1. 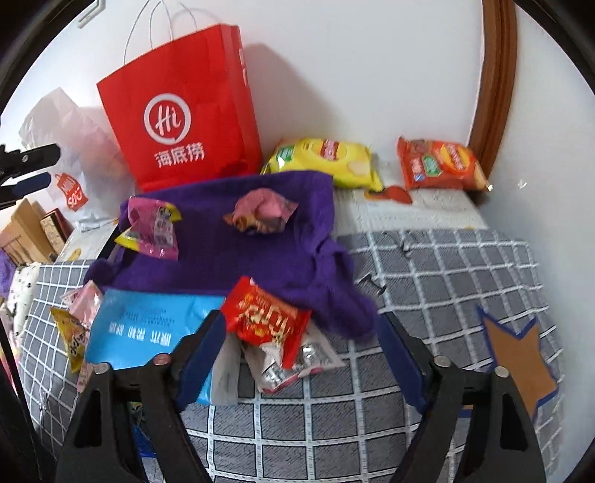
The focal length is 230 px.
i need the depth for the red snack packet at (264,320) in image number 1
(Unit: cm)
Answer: 16.1
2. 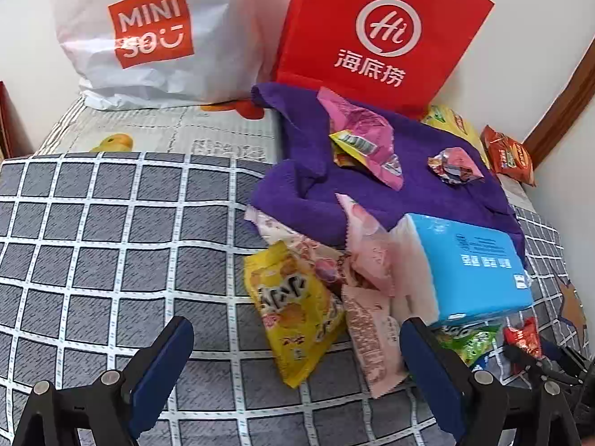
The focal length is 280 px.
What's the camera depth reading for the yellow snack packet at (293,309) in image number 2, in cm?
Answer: 15.2
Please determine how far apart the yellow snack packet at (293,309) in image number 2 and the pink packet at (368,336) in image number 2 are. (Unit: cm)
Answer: 5.6
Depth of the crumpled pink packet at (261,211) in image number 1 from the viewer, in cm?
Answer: 25.6
